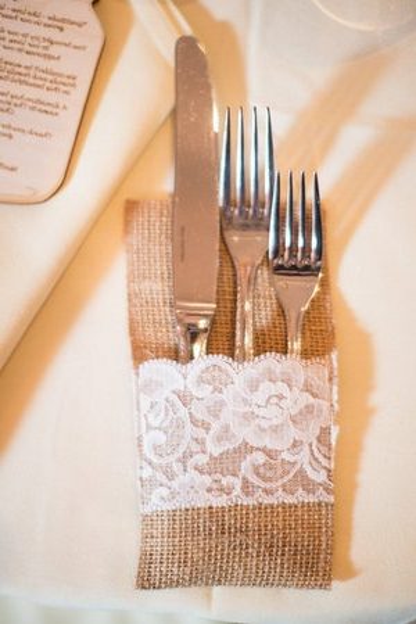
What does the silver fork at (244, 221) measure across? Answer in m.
0.02 m
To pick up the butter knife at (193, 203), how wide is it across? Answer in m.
0.02 m
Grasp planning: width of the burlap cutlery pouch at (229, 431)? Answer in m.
0.09 m
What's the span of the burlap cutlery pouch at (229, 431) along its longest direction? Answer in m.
0.19 m
